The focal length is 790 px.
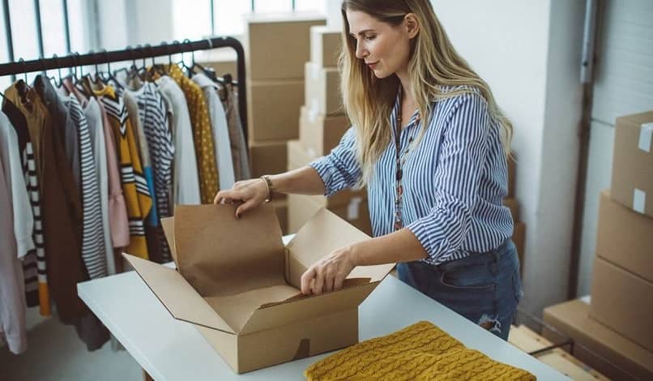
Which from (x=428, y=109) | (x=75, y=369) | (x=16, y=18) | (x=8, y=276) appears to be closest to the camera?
(x=428, y=109)

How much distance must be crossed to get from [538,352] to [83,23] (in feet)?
8.38

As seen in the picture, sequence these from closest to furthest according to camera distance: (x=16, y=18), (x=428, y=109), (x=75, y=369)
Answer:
1. (x=428, y=109)
2. (x=75, y=369)
3. (x=16, y=18)

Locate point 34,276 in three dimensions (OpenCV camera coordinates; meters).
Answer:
(-0.83, 0.24, 2.23)

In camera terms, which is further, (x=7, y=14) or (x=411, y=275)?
(x=7, y=14)

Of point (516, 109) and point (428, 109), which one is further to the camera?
point (516, 109)

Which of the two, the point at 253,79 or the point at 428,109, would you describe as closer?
the point at 428,109

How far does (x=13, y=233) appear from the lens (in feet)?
7.03

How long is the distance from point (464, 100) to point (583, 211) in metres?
1.75

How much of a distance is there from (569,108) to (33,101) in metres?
1.95

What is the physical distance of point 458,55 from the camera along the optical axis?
69.4 inches

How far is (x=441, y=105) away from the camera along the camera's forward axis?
5.52 feet

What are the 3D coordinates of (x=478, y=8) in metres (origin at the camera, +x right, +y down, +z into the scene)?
(0.61, -0.73, 3.16)

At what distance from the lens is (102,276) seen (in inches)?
91.6

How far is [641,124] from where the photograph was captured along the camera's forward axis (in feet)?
7.90

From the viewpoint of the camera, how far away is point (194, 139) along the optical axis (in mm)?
2469

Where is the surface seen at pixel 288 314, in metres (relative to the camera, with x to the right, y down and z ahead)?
(-0.07, 0.23, 1.43)

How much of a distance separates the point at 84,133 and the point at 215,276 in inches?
29.0

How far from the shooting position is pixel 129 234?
233 cm

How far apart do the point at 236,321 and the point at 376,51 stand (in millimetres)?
646

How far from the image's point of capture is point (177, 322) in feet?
5.52

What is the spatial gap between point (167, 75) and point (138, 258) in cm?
101

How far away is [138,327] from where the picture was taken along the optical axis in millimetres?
1663
